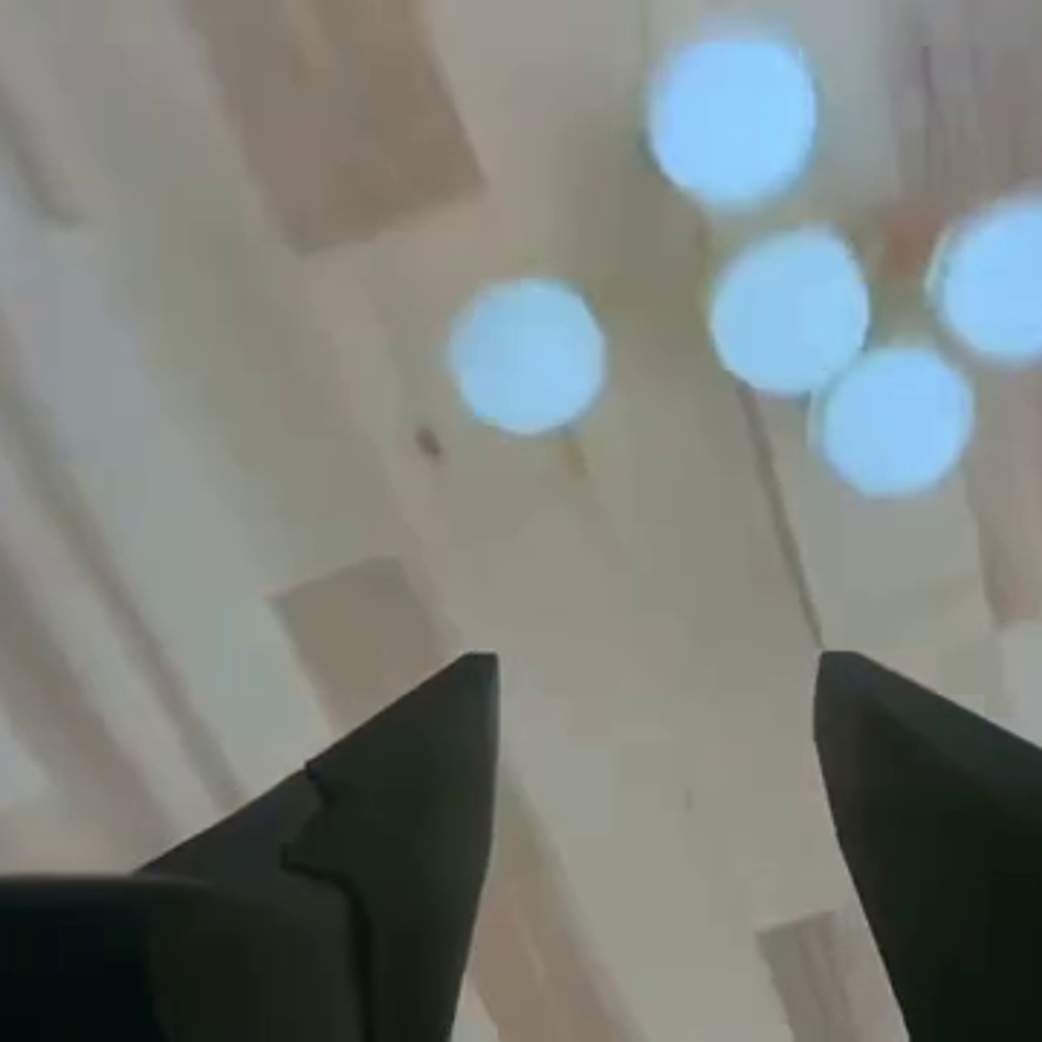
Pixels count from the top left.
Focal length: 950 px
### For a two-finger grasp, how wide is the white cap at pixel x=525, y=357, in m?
0.026 m

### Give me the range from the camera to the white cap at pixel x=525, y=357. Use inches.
6.3 in

